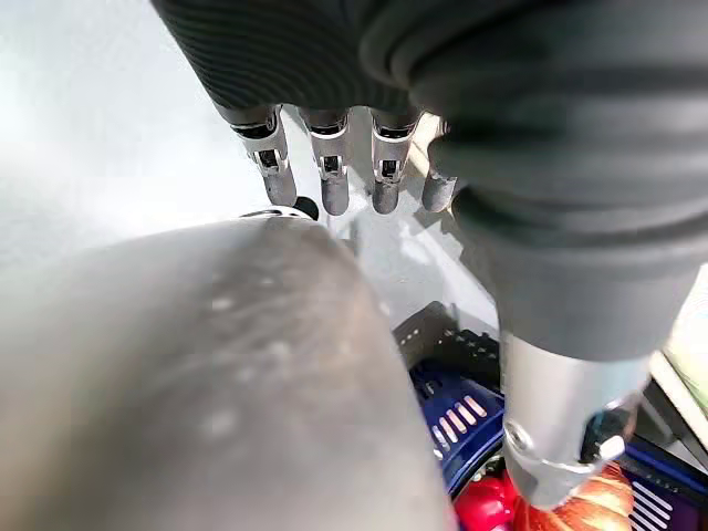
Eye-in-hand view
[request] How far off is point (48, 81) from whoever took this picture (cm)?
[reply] The depth is 55.4 cm.
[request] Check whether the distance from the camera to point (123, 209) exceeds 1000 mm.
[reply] Nope.
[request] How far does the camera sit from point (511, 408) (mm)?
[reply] I'd estimate 166 mm.
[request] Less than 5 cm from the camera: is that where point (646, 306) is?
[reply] Nope.
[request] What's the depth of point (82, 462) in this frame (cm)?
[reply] It's roughly 10.3 cm from the lens.
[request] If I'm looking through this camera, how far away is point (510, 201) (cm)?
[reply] Its depth is about 9.8 cm.
